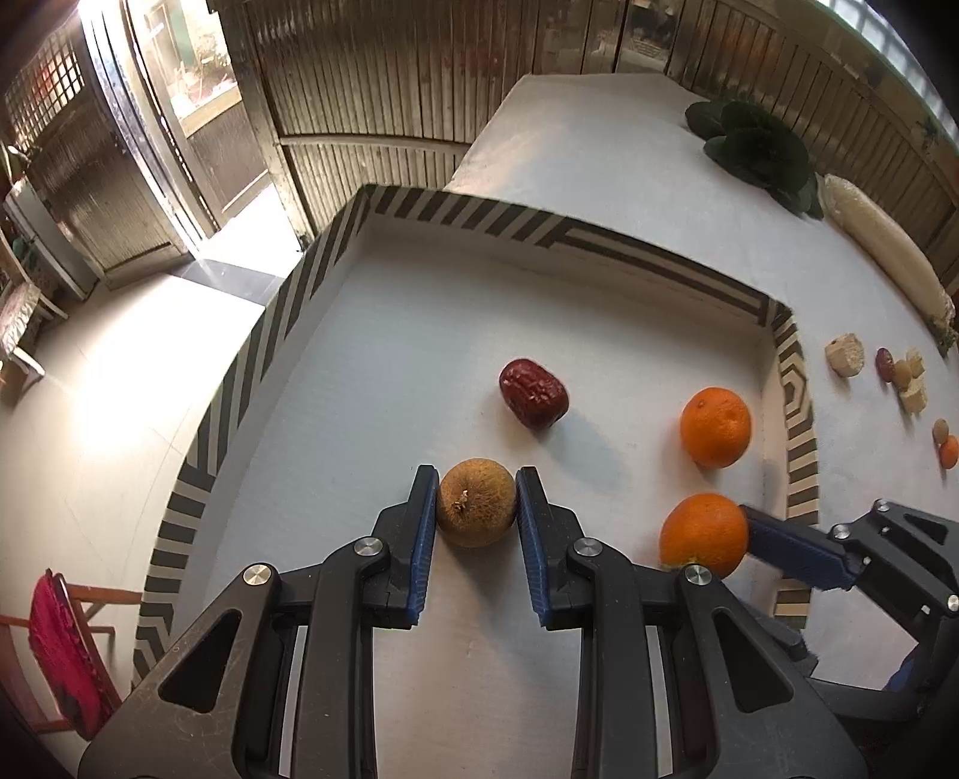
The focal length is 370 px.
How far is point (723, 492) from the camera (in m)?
0.127
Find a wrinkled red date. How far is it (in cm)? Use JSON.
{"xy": [534, 393], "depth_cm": 12.7}
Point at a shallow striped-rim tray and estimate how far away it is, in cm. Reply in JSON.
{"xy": [456, 210], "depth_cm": 15.5}
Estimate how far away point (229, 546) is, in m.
0.113
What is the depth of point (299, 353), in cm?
14.7
